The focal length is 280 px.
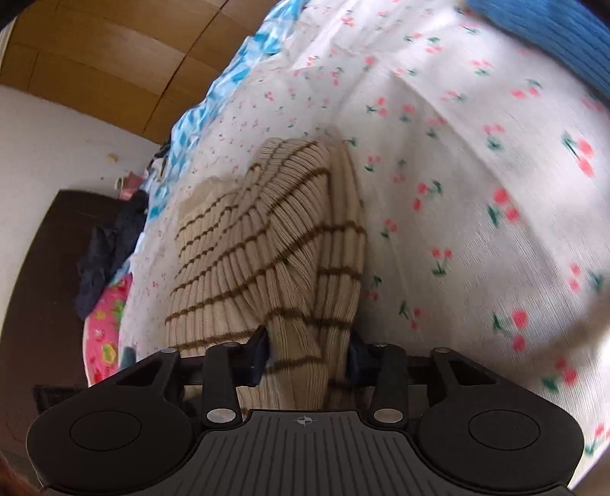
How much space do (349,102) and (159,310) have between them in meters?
0.463

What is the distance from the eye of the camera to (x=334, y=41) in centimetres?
25.9

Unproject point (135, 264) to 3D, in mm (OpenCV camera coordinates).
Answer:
(-550, 2, 801)

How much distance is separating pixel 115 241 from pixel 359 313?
104.6 cm

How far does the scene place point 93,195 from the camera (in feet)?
4.263

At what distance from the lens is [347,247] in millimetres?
142

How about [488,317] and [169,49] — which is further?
[169,49]

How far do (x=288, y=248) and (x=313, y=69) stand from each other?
196 millimetres

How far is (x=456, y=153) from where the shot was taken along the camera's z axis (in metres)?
0.105

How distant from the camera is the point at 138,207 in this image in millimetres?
1008

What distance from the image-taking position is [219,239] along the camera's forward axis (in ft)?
0.693

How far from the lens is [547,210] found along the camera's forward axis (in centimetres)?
7.0

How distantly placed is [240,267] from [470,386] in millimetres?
136

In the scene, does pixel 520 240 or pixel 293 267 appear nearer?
pixel 520 240

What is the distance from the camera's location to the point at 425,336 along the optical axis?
4.37 inches

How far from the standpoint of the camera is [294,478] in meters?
0.041

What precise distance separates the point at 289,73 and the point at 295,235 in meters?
0.239

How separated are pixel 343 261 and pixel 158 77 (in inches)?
93.58

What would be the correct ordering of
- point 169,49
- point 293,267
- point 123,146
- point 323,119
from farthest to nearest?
1. point 123,146
2. point 169,49
3. point 323,119
4. point 293,267

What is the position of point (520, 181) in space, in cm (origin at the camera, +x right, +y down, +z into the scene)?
(7.8, -3.0, 7.9)

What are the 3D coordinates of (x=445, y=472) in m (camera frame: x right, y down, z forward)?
(0.026, 0.039, 0.038)

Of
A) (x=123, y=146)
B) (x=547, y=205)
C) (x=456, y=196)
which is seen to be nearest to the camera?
(x=547, y=205)

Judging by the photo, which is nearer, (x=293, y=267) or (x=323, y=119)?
(x=293, y=267)
